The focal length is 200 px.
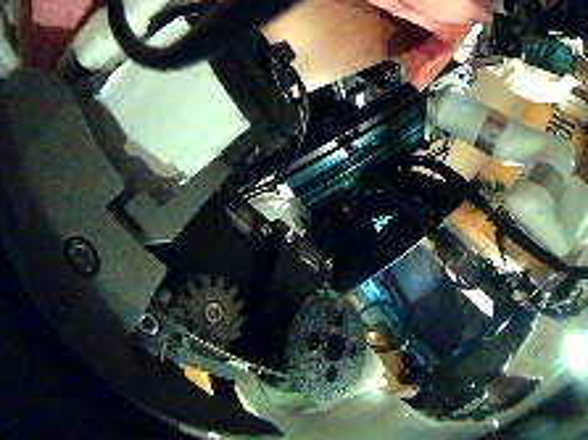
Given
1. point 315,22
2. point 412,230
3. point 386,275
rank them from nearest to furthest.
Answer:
point 315,22 → point 412,230 → point 386,275

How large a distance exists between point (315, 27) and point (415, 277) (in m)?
0.84

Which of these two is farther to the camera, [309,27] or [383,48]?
[383,48]

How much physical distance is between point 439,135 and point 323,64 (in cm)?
39.9

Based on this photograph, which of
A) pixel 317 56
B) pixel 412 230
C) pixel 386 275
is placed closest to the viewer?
pixel 317 56

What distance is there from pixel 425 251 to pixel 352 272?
55.4 cm

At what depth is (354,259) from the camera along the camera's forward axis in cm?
43.0

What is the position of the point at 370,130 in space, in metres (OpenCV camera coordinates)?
(0.136, -0.150, 0.316)

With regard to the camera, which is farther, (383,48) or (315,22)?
(383,48)

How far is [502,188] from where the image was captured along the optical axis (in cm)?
310.2

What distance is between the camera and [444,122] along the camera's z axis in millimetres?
311

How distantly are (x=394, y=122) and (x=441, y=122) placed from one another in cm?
12.5

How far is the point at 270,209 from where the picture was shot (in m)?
0.36

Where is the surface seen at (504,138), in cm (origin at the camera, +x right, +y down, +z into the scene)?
(36.3, -8.6, 21.4)

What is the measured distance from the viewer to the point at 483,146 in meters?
0.26

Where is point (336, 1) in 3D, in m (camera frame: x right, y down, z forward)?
(0.029, -0.183, 0.097)

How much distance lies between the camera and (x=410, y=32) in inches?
5.20

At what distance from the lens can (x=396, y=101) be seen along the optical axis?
0.28 metres

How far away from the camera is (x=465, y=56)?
373 millimetres

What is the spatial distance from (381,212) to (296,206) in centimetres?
21.4

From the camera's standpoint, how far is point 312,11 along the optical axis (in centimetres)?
10.4

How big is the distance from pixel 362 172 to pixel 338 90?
0.39 meters
